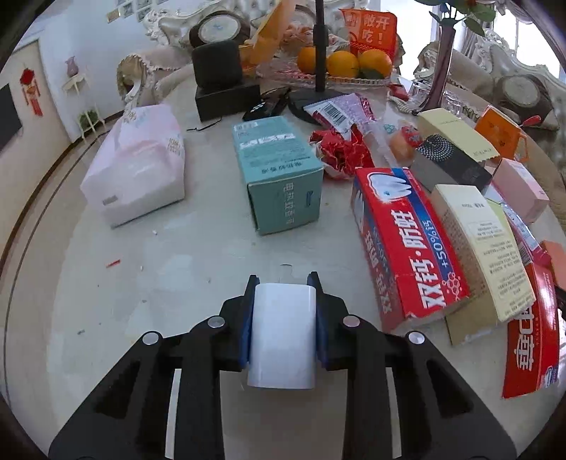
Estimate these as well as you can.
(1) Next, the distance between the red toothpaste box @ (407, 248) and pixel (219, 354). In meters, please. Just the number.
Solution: 0.098
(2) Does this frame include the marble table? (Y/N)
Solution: Y.
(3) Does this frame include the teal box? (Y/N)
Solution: Y.
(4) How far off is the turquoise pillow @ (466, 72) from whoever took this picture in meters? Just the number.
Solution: Can't see any turquoise pillow.
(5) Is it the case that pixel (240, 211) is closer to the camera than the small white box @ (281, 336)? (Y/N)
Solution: N.
